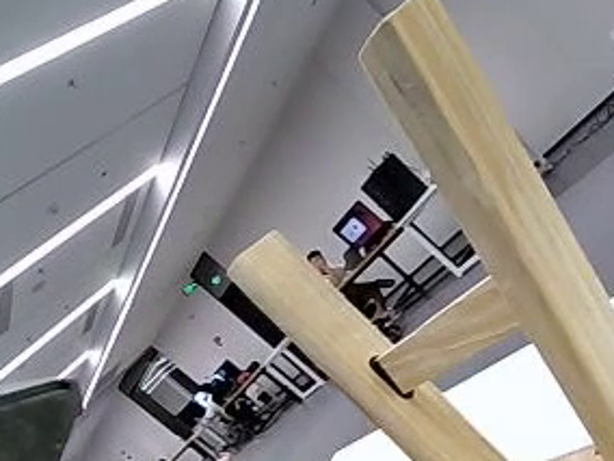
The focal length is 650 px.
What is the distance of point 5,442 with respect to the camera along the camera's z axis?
0.249ft

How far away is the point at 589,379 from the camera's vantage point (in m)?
0.231

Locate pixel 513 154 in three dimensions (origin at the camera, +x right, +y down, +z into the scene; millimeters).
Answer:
(75, -27, 239)

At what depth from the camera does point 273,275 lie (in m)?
0.355

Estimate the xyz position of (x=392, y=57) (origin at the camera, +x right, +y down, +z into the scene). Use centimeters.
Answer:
(2.9, -5.6, 23.1)

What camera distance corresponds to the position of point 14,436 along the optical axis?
0.254 ft

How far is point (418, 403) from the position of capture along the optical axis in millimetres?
331

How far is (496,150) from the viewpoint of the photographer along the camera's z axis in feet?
0.767

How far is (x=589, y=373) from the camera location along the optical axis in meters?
0.230

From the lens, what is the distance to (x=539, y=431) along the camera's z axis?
0.435 m

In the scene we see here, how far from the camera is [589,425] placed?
9.35 inches
